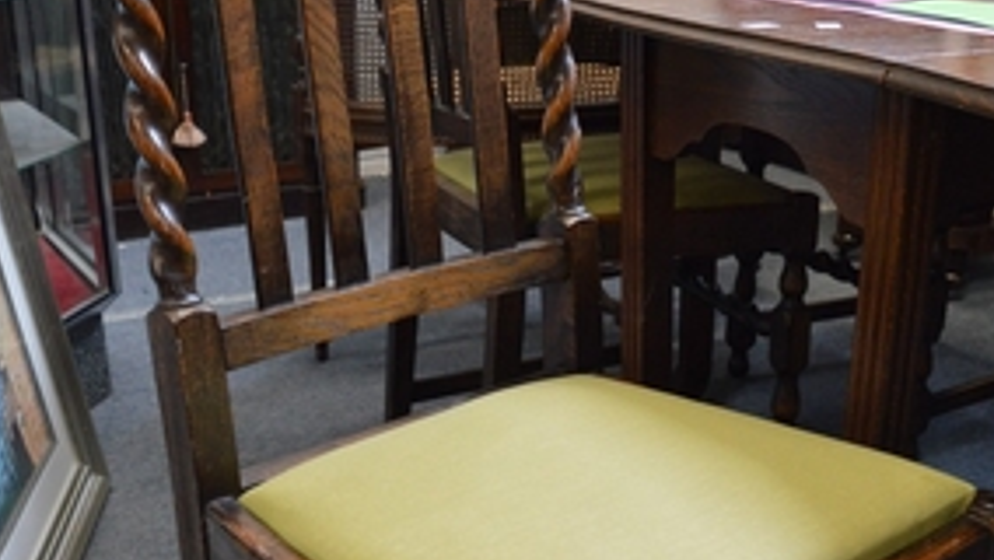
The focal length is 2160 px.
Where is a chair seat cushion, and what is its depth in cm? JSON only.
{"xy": [593, 537], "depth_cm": 137.9}
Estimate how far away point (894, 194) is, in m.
1.685
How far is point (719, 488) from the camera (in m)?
1.438
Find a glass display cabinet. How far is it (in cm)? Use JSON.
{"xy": [36, 29], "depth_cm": 257.2}
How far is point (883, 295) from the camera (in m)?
1.744
